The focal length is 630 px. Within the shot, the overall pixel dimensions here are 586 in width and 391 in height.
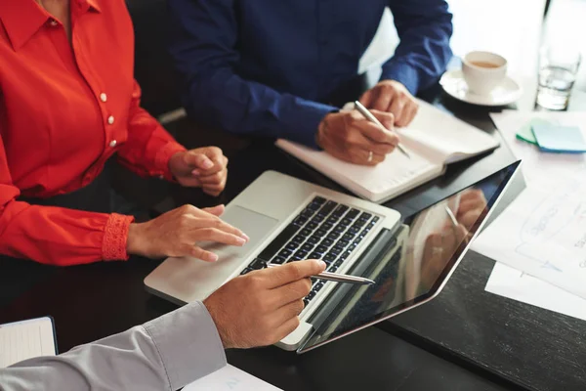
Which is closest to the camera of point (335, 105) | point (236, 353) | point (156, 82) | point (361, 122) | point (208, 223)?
point (236, 353)

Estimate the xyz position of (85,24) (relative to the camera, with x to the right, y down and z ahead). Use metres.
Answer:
(-0.39, -0.32, 1.17)

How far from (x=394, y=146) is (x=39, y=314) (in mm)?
677

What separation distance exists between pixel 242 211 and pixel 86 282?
0.28 m

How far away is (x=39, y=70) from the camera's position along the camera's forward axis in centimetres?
109

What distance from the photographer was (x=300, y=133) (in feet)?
4.22

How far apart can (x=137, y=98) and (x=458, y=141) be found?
2.24 ft

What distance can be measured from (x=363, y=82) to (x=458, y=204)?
24.3 inches

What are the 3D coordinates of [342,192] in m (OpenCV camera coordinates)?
(0.09, -0.01, 1.17)

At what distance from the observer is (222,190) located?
1.17 m

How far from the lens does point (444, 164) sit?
1204mm

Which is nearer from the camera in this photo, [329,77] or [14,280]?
[14,280]

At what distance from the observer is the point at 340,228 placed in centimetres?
103

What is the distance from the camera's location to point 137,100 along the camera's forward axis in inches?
54.1

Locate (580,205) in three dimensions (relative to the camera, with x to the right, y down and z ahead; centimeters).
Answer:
(50, 2, 110)

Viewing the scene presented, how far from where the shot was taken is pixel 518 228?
1.04 m

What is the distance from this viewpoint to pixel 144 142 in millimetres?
1357

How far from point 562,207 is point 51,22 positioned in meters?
0.94

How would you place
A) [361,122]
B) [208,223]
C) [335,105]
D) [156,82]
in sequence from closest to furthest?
[208,223]
[361,122]
[335,105]
[156,82]

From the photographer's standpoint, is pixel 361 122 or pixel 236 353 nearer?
pixel 236 353

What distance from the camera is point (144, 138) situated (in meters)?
1.36

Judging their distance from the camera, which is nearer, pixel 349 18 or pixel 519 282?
pixel 519 282

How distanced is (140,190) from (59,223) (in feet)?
2.43
